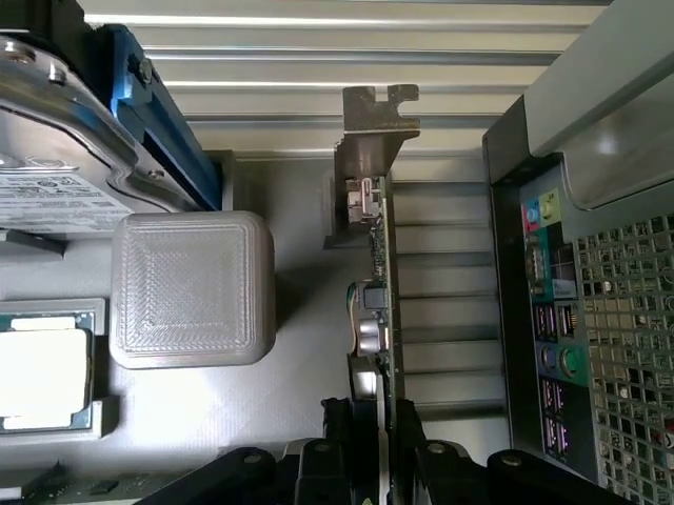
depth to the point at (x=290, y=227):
221 millimeters
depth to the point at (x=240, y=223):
77 millimeters
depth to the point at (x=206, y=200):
170 millimeters
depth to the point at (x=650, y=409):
138 millimeters
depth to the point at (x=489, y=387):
220 millimeters
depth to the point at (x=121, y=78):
92 millimeters
